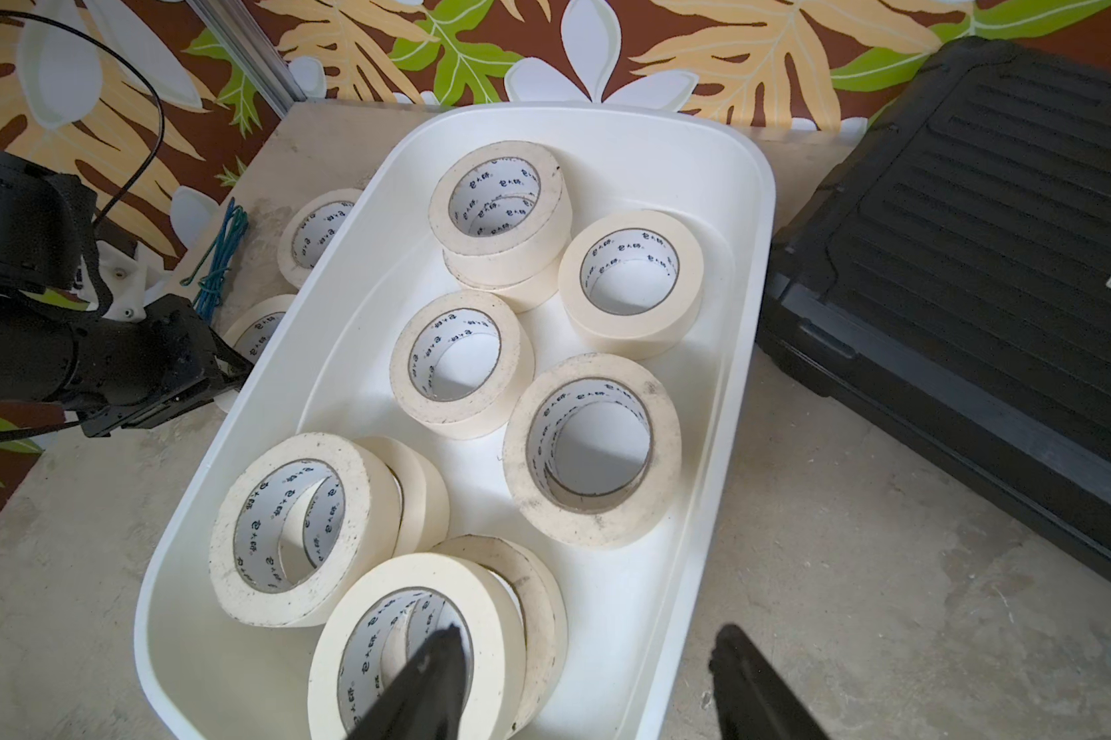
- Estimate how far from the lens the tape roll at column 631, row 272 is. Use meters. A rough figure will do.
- around 0.40 m
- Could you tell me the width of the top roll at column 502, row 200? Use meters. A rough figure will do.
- around 0.11 m
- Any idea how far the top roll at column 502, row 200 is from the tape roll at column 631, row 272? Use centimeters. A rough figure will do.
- around 14 cm
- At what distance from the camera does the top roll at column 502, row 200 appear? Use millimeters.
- around 419 mm
